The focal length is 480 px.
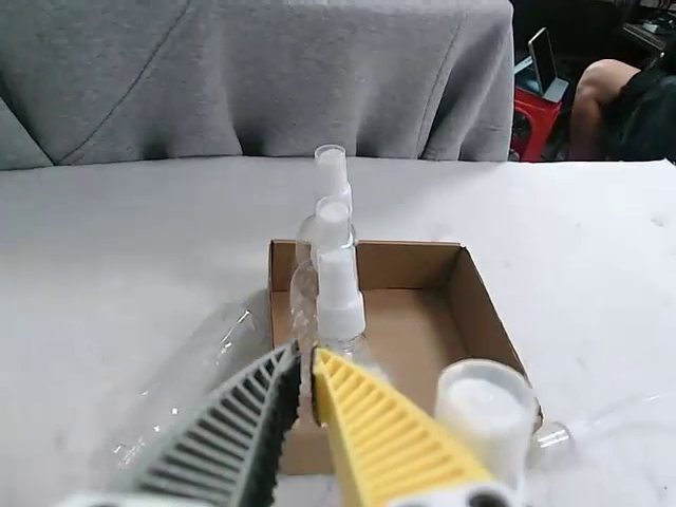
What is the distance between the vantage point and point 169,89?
41.5cm

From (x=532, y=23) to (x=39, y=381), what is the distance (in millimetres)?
1868

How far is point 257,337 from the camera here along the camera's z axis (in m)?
0.352

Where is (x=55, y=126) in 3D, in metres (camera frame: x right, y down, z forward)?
(-0.249, -0.112, 0.418)

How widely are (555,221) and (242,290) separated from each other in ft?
1.125

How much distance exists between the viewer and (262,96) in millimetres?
447

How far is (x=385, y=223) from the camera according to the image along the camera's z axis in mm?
464

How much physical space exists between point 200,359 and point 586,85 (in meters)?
1.508

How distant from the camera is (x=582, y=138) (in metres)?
1.479

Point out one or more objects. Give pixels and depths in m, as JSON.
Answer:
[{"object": "bare bottle", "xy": [185, 375], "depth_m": 0.321}]

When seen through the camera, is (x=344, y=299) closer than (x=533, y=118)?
Yes

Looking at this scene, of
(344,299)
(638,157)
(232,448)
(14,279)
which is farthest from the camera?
(638,157)

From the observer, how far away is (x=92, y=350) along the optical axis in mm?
323

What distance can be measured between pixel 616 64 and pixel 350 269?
152.3cm

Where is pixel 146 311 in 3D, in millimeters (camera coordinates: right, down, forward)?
(-142, 42, 350)

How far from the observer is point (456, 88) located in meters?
0.510

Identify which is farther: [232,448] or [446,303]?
[446,303]

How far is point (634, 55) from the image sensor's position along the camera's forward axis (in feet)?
5.043
